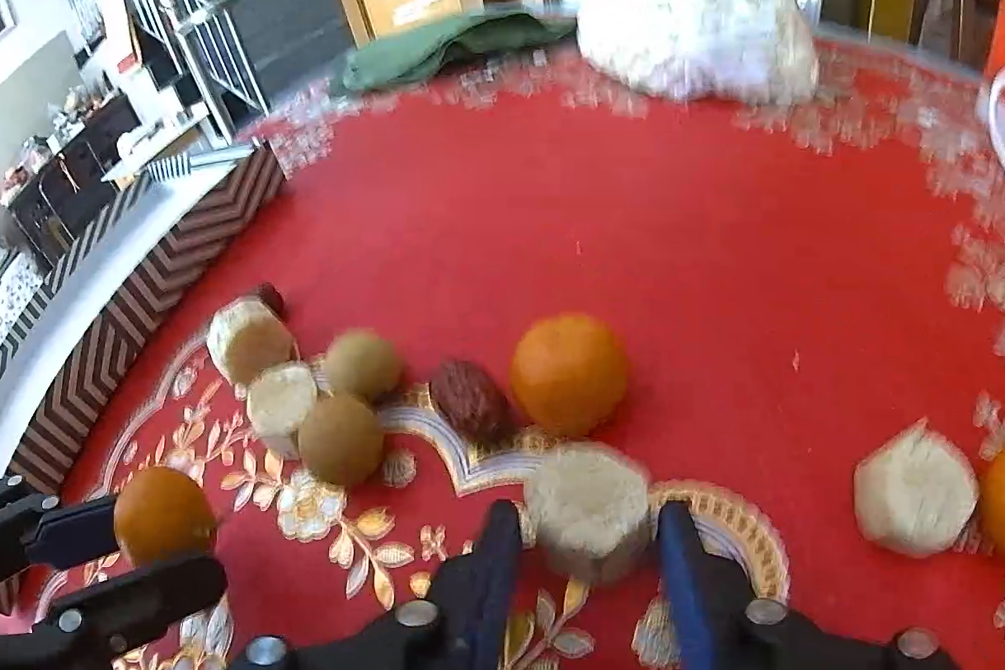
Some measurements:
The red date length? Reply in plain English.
In the real world, the longest dimension of the red date is about 31 millimetres.
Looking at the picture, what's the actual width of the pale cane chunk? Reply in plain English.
The pale cane chunk is approximately 27 millimetres in width.
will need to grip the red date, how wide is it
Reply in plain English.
To fit around the red date, the fingers should spread 18 millimetres.
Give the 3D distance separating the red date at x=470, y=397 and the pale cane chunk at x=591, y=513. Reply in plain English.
In the real scene, the red date and the pale cane chunk are separated by 51 millimetres, point to point.
